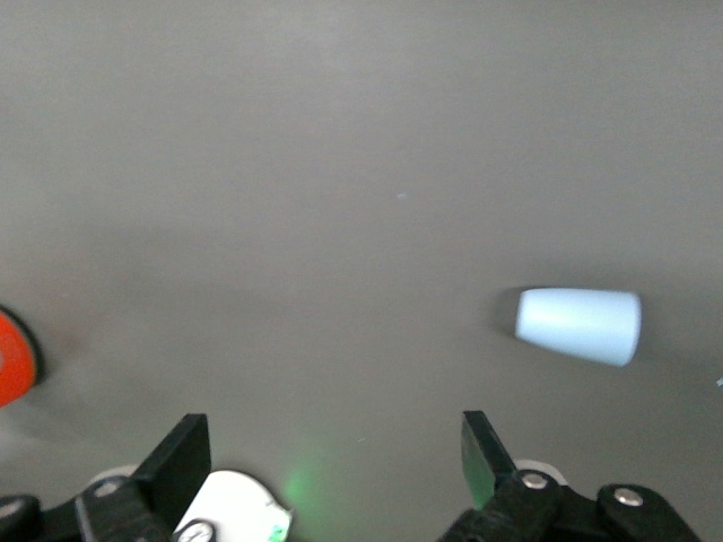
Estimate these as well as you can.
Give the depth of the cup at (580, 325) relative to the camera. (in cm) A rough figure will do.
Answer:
44 centimetres
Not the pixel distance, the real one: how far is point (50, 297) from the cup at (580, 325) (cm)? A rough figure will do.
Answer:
76 centimetres
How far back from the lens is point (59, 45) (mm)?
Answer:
551 millimetres
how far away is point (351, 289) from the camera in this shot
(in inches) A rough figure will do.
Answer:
22 inches
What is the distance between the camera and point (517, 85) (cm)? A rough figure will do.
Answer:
44 centimetres
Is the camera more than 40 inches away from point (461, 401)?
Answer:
no
